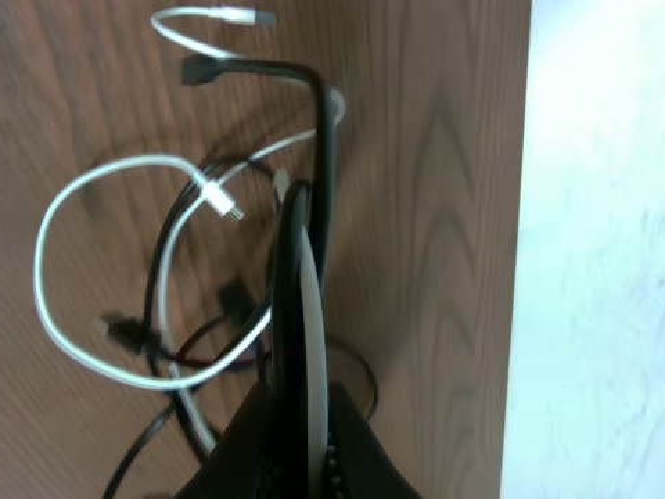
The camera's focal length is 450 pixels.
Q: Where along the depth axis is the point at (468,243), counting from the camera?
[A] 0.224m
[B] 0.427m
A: [B]
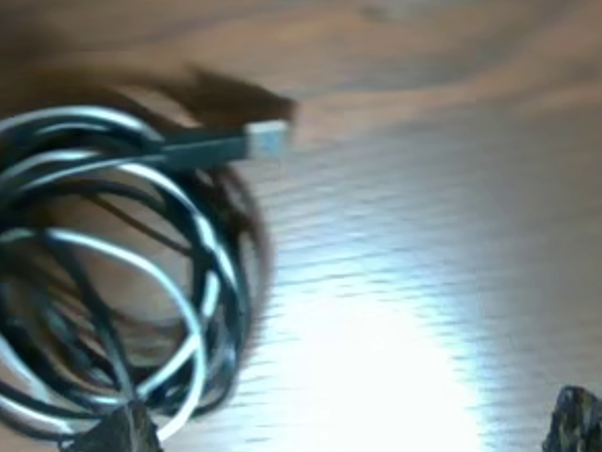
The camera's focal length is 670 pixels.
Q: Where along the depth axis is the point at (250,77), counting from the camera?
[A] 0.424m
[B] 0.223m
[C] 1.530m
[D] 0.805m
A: [B]
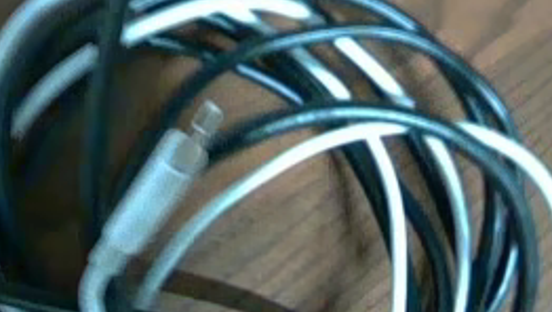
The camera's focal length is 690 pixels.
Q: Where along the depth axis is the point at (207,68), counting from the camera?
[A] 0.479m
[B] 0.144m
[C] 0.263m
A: [B]
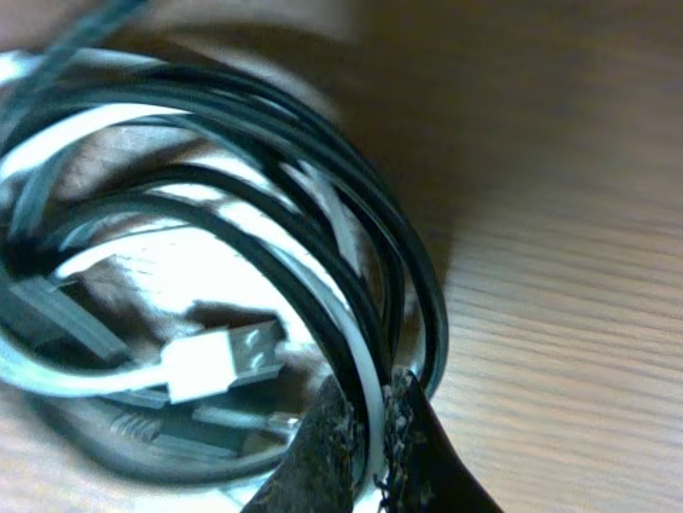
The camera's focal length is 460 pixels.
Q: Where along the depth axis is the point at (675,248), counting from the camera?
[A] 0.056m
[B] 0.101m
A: [B]
